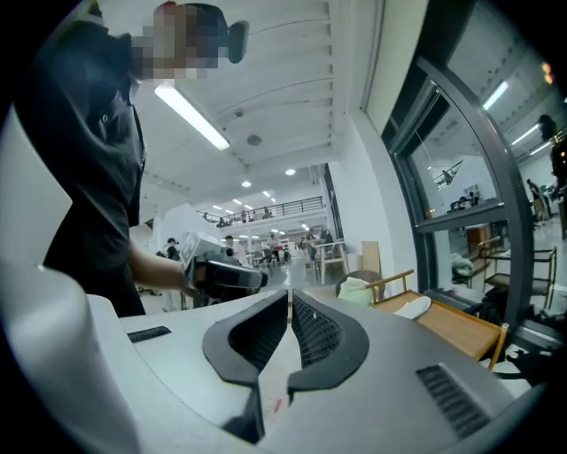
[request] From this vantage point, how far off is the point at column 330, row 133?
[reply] Roughly 205 cm.
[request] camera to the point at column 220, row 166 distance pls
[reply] Roughly 248 cm.
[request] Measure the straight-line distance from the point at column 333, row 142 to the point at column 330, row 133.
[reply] Roughly 17 cm.
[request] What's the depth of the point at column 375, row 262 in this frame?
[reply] Roughly 145 cm.
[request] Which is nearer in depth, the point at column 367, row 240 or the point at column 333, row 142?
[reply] The point at column 367, row 240.
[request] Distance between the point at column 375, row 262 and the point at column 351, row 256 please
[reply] Roughly 76 cm.
